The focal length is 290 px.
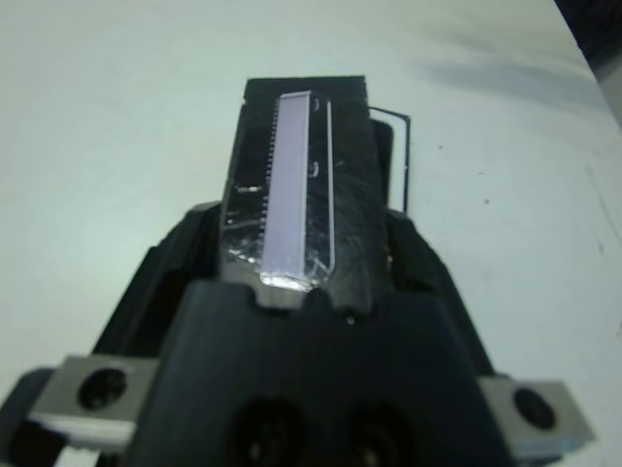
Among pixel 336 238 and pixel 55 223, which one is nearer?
pixel 336 238

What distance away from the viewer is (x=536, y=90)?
24.9cm

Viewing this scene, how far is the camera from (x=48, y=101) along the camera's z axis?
0.592ft

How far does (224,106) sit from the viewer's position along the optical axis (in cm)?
20.0

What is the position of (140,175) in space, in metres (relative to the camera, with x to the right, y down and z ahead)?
(-0.088, -0.034, 0.164)

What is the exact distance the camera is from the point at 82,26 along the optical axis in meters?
0.221

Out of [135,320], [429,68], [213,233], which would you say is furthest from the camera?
[429,68]

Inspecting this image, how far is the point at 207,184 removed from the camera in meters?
0.167

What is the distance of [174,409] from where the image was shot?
0.130ft

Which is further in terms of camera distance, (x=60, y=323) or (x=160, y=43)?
(x=160, y=43)

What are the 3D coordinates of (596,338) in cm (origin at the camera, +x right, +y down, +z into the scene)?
(15.5, 5.3, 14.2)

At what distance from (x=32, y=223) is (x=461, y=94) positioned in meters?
0.306

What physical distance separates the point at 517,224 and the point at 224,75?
223 millimetres

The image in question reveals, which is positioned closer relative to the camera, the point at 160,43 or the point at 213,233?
the point at 213,233

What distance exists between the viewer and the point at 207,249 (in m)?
0.089

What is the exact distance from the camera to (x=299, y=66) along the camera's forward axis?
233 mm

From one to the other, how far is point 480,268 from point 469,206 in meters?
0.042

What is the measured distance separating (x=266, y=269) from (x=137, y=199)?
0.112 meters

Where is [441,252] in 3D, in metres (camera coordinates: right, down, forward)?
(0.081, 0.010, 0.158)

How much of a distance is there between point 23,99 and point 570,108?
41.7 cm

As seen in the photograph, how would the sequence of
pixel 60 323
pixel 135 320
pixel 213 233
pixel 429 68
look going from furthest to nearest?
pixel 429 68, pixel 60 323, pixel 213 233, pixel 135 320

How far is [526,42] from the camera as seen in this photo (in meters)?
0.298

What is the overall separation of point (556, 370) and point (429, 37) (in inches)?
11.69
